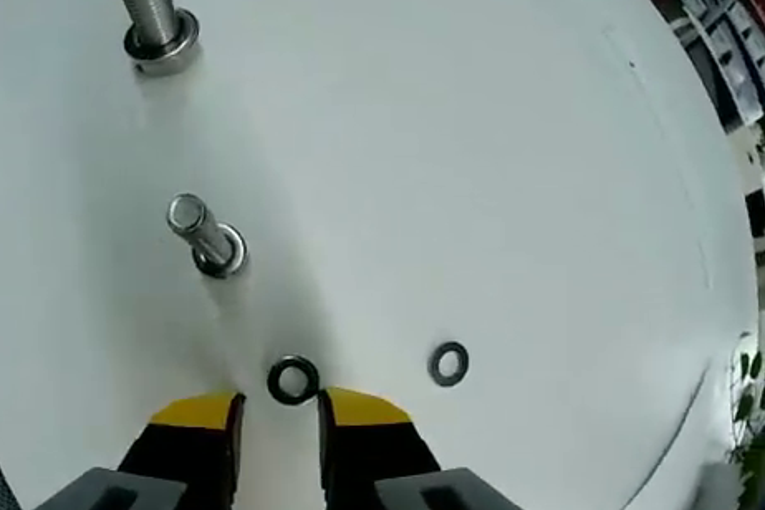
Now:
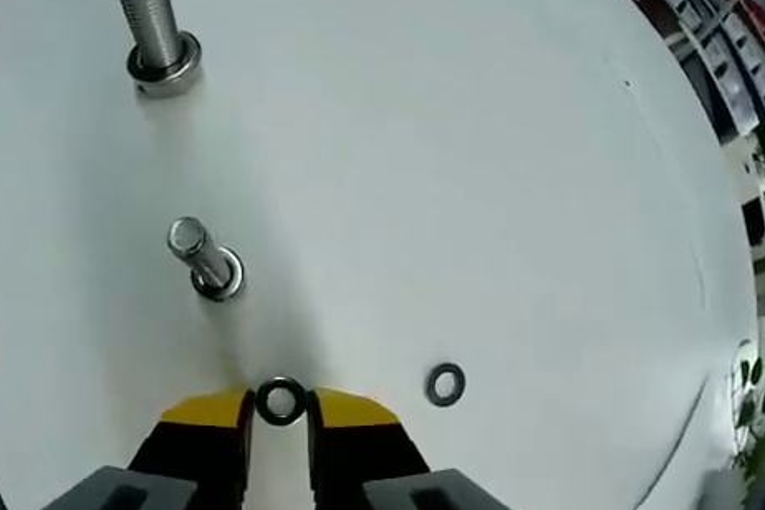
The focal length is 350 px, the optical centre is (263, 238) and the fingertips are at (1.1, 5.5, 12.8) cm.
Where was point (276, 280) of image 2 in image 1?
[279, 257]
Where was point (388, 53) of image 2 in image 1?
[385, 33]
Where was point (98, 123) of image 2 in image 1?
[95, 103]
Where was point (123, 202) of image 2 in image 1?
[122, 182]
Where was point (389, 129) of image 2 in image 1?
[388, 109]
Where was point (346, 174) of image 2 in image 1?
[346, 152]
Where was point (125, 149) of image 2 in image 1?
[123, 129]
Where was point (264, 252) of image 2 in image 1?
[266, 229]
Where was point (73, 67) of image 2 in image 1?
[67, 48]
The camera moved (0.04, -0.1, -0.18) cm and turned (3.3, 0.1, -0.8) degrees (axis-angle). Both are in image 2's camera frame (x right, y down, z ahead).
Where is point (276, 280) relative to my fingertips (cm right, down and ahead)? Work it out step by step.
In image 1: (279, 257)
Lens distortion: small
With the camera's turn undone = (279, 257) rotated by (-3.3, -0.1, 0.8) degrees = (278, 278)
Shift in x = 278 − 276 = 2 px, too small to triangulate
Depth by eye ≈ 13.7 cm
Right of the camera = (x − centre x) × depth ÷ focal length = (276 − 263) × 13.7 ÷ 350 = 0.5 cm
Down from the camera = (y − centre y) × depth ÷ focal length = (280 − 238) × 13.7 ÷ 350 = 1.6 cm
From the fingertips = (right, down, depth) − fingertips = (0.5, 1.6, 13.7) − (1.1, 5.5, 12.8) = (-0.6, -3.9, 0.9) cm
Between the fingers? no
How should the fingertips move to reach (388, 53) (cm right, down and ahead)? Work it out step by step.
In image 1: (385, 33)
Lens distortion: too large to triangulate
Depth by eye ≈ 17.2 cm
Right of the camera ≈ 7.2 cm
Down from the camera ≈ -10.6 cm
From the fingertips = (right, down, depth) − fingertips = (7.2, -10.6, 17.2) − (1.1, 5.5, 12.8) = (6.1, -16.1, 4.4) cm
Between the fingers? no
